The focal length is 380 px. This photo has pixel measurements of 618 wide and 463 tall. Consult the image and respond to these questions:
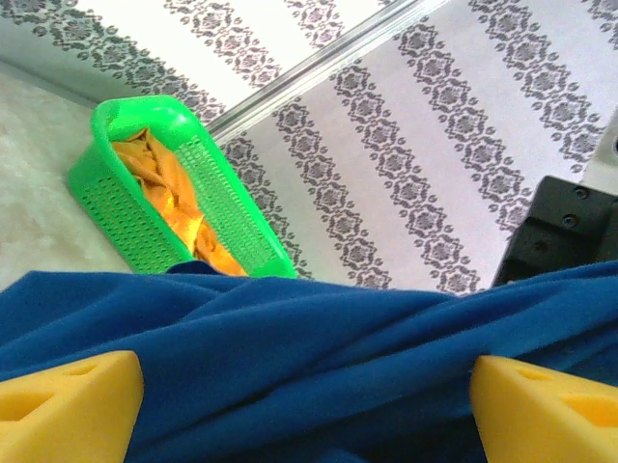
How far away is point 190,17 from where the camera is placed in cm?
52.7

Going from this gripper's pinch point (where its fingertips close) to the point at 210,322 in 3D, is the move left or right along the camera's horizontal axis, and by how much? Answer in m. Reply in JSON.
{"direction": "left", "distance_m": 0.024}

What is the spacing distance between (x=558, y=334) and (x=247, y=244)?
0.586 metres

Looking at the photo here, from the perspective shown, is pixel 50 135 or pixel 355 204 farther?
pixel 355 204

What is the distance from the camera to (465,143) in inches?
25.51

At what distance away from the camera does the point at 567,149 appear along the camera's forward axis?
0.597 meters

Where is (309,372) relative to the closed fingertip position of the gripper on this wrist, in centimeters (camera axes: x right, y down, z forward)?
(0.1, 0.2, 0.5)

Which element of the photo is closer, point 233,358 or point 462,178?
point 233,358

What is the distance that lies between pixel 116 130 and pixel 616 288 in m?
0.498

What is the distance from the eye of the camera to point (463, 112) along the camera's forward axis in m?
0.651

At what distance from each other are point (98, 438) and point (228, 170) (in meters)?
0.571

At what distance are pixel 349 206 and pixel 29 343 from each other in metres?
0.628

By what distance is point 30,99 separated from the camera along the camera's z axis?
17.38 inches

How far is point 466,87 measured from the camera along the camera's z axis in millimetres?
650

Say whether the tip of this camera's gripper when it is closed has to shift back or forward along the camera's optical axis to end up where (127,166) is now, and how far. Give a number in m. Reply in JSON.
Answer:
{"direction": "forward", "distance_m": 0.299}

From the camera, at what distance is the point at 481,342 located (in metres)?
0.092

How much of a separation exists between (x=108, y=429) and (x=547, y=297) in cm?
10.9

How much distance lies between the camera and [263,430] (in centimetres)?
9.4

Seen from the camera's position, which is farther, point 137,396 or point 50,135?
point 50,135

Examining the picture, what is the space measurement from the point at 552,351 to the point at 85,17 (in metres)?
0.573

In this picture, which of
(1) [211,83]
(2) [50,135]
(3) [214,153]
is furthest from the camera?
(1) [211,83]

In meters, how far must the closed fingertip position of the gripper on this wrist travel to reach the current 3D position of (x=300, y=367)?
0.005

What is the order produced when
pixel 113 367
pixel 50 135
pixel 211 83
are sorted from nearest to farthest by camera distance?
pixel 113 367, pixel 50 135, pixel 211 83

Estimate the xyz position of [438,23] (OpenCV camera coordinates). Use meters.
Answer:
(0.242, -0.375, 0.668)

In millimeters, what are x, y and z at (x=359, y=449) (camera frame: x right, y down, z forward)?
(15, 56, 99)

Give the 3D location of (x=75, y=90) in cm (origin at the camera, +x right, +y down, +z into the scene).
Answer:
(-33.2, -21.2, 55.0)

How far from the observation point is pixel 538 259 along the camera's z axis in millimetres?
170
